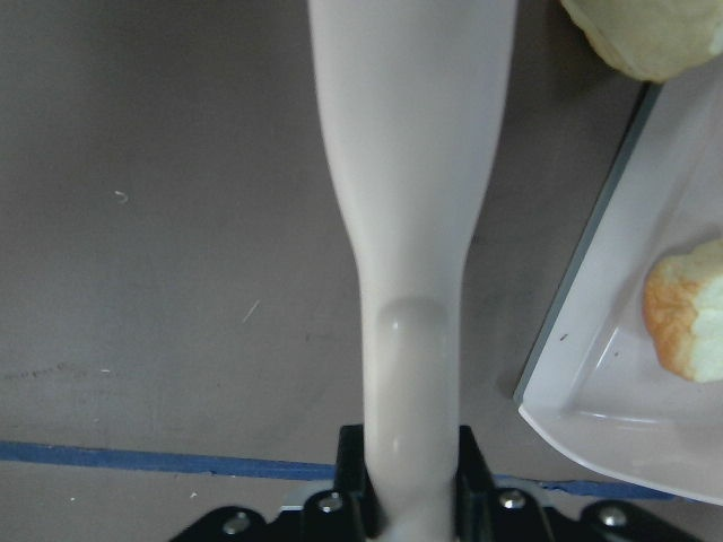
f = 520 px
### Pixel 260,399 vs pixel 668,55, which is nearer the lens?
pixel 668,55

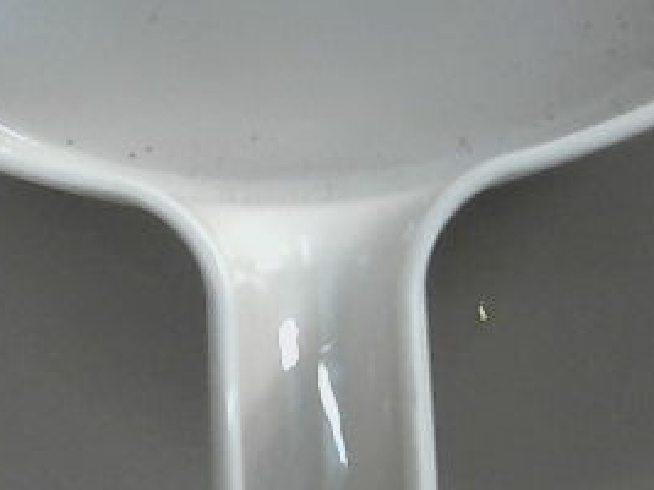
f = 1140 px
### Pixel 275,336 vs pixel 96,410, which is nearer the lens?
pixel 275,336

